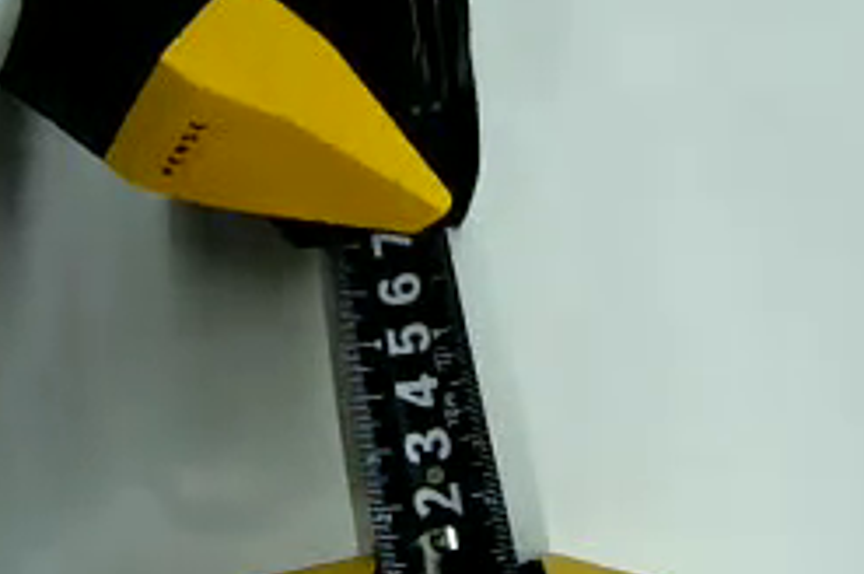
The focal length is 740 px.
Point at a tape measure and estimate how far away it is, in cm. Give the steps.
Location: (418, 432)
Opposite edges: (349, 442), (483, 418)
Span in pixels = √((483 - 349)² + (442 - 418)²) = 136 px
Physical span ≈ 2.2 cm
Depth = focal length · physical span / span in pixels = 740 · 2.2 / 136 = 12.0 cm
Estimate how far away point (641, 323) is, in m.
0.151
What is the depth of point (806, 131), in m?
0.170
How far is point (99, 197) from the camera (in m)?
0.169
